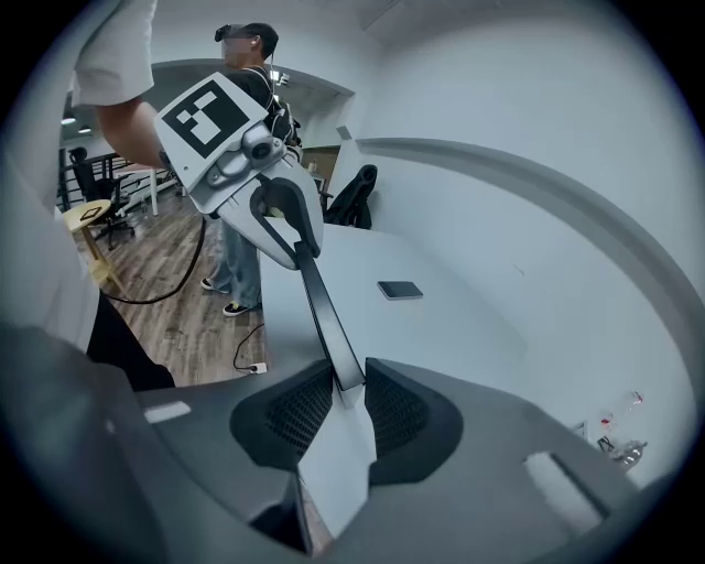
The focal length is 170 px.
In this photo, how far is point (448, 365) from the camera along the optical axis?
34.0 cm

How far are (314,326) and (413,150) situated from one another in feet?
5.38

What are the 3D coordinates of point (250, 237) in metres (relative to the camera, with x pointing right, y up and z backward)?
(-0.100, 0.041, -0.146)

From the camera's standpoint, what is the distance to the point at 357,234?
85.5 cm

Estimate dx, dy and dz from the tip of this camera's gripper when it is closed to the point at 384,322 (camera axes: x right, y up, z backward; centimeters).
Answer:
(8.9, -5.4, -29.3)

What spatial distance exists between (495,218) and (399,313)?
2.809 feet

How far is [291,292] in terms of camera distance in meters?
0.37

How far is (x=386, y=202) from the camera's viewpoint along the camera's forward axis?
155.7cm

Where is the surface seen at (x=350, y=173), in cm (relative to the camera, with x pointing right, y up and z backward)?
(-1.7, 142.0, -200.5)

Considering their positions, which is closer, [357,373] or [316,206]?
[357,373]

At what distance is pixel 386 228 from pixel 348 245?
1.00m

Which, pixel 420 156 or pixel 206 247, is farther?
pixel 206 247

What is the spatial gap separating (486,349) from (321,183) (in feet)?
12.57

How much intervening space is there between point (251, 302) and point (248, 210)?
113.0 cm

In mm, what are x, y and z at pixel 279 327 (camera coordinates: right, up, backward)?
(-136, -91, -289)

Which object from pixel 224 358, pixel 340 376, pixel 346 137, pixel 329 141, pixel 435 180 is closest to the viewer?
pixel 340 376

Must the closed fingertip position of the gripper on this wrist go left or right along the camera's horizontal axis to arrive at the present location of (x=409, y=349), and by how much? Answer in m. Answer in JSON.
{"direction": "right", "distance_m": 0.137}

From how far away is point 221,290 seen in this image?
1090 millimetres

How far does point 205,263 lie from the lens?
4.086 feet

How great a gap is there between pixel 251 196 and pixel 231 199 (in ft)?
0.07

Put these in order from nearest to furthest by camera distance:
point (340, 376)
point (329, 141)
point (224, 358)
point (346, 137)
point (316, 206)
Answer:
1. point (340, 376)
2. point (316, 206)
3. point (224, 358)
4. point (346, 137)
5. point (329, 141)

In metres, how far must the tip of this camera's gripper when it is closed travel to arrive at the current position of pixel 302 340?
0.20

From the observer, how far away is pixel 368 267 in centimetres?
59.8

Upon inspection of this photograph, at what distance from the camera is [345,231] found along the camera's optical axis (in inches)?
32.42

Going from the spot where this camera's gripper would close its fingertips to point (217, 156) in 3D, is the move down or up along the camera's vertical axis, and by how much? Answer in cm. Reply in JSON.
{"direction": "up", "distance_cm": 16.0}

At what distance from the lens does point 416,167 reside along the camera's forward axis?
47.13 inches

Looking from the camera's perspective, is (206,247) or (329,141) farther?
(329,141)
